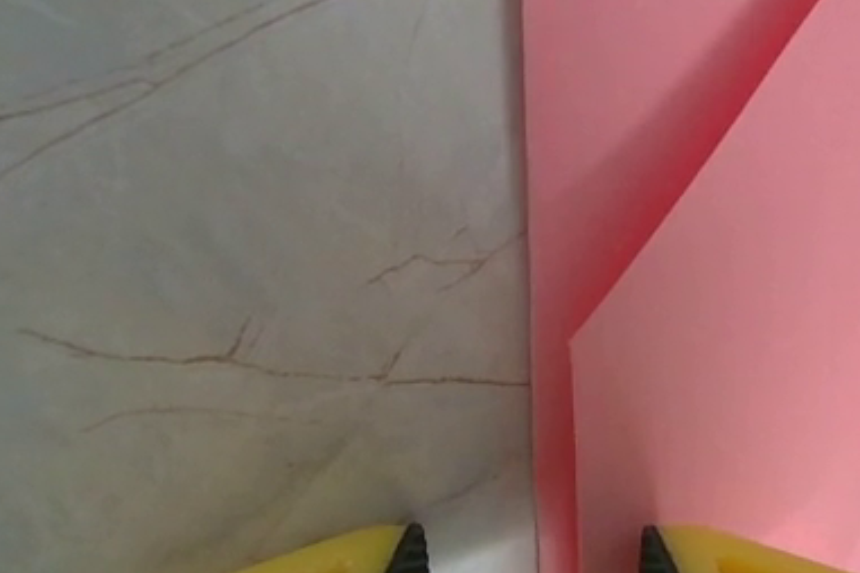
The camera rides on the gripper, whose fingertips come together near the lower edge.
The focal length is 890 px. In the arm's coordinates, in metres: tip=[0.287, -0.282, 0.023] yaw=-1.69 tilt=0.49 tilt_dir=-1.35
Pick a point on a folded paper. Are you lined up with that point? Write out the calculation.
Folded paper: pixel (831, 278)
Going straight down, the gripper lands at: (507, 539)
Gap right in the image: about 0.042 m
Gap up in the image: about 0.024 m
Image right, in the arm's axes = (cos(yaw), sin(yaw)) = (cos(-1.69), sin(-1.69)) = (-0.119, -0.993)
Image up, in the arm's axes = (-sin(yaw), cos(yaw)) = (0.993, -0.119)
Move = gap right * image right + gap up * image up = 0.042 * (-0.119, -0.993) + 0.024 * (0.993, -0.119) = (0.019, -0.045) m
Target = tip + move = (0.287, -0.282) + (0.019, -0.045) = (0.306, -0.327) m
Distance to move = sqrt(0.019^2 + (-0.045)^2) = 0.049 m
Lined up (within 0.02 m)? 0.049 >= 0.02, so no
